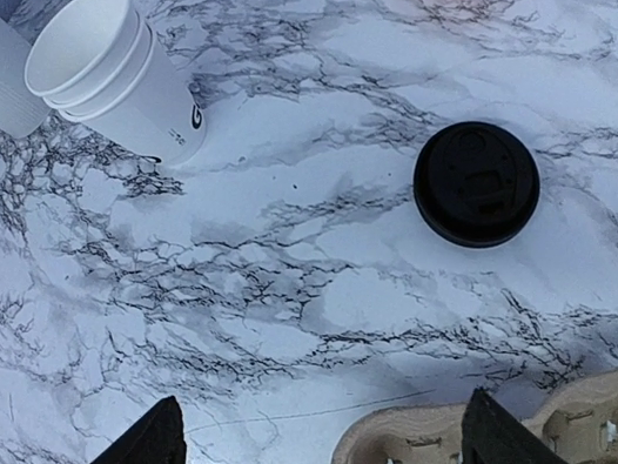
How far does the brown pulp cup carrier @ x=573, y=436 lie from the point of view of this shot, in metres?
0.206m, roughly.
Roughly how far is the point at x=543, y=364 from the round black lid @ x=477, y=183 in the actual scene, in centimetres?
Somewhere around 13.0cm.
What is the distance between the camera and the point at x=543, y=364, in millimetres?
Roughly 228mm.
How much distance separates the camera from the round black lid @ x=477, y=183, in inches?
Around 9.7in.
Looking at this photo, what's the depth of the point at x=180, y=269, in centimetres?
The depth is 30.6cm.
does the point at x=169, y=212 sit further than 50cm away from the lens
nope
